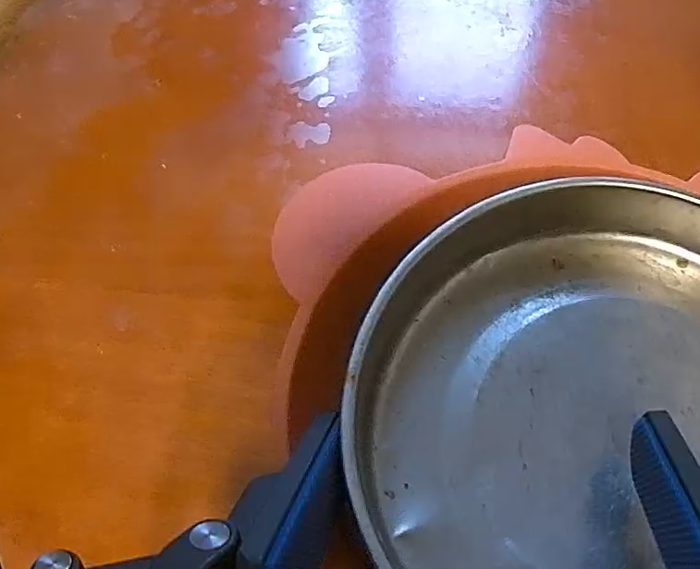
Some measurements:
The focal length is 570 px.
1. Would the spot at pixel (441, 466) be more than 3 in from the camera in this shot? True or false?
True
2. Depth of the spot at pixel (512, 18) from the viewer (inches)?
Around 9.8 in
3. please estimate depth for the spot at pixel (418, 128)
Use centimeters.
Around 21.5 cm
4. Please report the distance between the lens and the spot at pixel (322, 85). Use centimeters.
Around 23.2 cm
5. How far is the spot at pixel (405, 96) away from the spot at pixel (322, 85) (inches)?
Around 1.4 in
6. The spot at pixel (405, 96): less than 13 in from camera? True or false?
True
